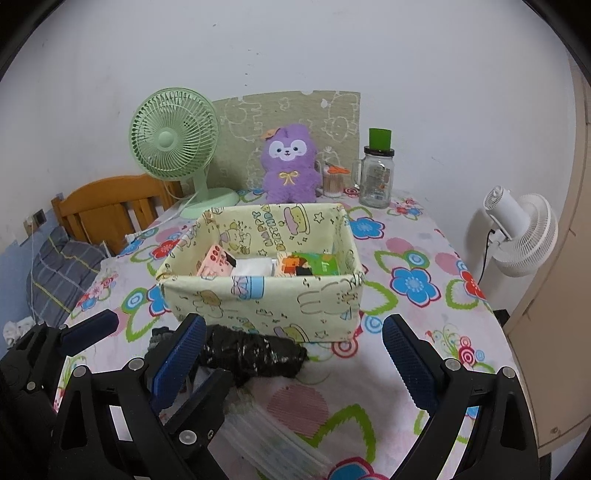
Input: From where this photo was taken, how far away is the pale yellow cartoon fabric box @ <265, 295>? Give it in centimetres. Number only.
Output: 18.4
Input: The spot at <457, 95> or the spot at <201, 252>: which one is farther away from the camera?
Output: spot at <457, 95>
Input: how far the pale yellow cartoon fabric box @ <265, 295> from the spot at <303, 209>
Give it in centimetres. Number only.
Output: 15.5
